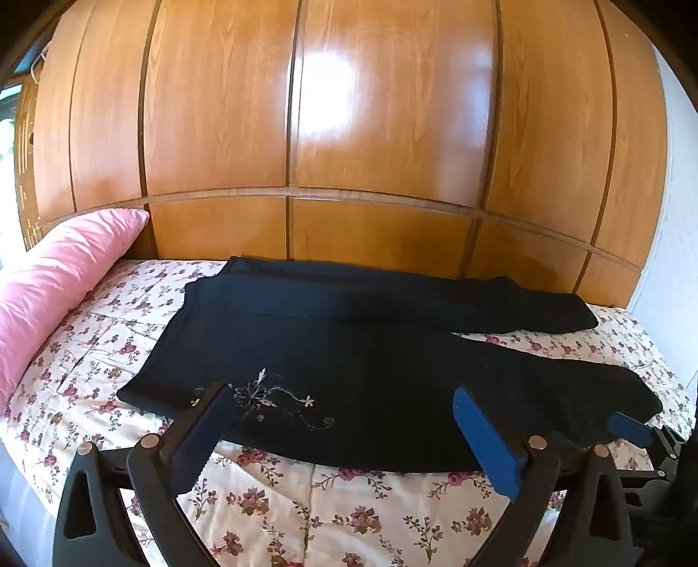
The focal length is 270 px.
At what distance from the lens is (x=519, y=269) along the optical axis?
532mm

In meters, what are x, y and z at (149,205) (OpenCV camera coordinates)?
(-0.489, -0.248, 0.518)

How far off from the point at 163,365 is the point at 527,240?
0.714 metres

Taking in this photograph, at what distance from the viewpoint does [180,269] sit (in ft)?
1.668

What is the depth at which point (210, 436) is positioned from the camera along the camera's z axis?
0.255ft

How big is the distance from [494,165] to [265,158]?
457 millimetres

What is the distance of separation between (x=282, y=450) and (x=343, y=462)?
0.184 feet

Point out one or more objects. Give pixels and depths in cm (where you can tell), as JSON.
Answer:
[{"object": "pink pillow", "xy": [61, 279]}, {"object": "white wall", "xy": [672, 262]}, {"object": "small embroidered flower", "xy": [262, 395], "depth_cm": 26.5}, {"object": "glossy wooden panel wall", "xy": [327, 131], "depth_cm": 42.7}]

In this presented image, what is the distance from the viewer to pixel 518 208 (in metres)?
0.460

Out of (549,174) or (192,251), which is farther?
(192,251)

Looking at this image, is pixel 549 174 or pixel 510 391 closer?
pixel 510 391

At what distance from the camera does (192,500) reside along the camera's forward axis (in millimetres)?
157

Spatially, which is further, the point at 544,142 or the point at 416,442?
the point at 544,142

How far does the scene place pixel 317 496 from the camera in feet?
0.598

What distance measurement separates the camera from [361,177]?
0.472 metres

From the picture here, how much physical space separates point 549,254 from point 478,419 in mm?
635

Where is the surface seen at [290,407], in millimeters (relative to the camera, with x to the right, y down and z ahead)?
(-53, 105, 255)

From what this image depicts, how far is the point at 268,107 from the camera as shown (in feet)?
1.313
